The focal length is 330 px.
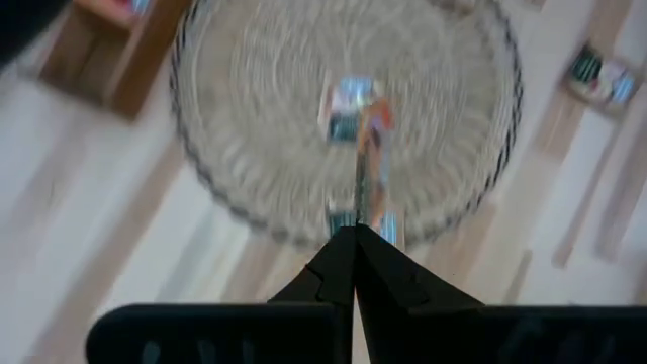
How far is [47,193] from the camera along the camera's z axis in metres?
0.326

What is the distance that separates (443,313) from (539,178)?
0.366 m

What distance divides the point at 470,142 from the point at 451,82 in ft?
0.221

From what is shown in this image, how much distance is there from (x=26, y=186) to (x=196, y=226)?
177 millimetres

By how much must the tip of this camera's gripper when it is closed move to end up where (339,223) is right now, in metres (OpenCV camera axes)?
(0.004, 0.020, 0.217)

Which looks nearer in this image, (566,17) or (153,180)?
(153,180)

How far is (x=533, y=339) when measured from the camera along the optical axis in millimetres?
36

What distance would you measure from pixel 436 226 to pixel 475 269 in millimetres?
58

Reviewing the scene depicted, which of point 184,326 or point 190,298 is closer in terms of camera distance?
point 184,326

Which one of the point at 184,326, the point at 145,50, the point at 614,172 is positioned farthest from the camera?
the point at 614,172

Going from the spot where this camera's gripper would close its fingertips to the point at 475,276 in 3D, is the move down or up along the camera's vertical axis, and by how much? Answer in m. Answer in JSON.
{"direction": "down", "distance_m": 0.073}

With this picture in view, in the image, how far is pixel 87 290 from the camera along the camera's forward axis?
316 millimetres

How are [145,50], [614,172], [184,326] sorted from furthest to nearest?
1. [614,172]
2. [145,50]
3. [184,326]

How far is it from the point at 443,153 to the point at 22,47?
1.503 feet

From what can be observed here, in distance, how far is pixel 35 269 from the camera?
0.317 metres

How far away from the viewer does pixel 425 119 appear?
343 millimetres

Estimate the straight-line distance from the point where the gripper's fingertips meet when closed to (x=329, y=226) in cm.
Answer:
21.8

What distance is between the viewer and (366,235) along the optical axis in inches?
3.82

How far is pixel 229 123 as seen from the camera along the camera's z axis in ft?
1.108

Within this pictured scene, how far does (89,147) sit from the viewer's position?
1.094 ft

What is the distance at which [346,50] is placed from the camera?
1.145 feet

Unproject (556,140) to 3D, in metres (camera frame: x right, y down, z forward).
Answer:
(0.248, -0.048, 0.348)

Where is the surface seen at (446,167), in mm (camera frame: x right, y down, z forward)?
(125, -18, 339)

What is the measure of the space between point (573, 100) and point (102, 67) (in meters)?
0.503

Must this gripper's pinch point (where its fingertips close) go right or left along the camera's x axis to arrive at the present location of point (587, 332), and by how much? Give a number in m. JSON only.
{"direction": "right", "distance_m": 0.019}

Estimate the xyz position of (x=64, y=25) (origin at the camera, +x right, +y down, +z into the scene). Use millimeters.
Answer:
(-242, -148, 301)

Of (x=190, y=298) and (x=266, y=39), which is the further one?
(x=266, y=39)
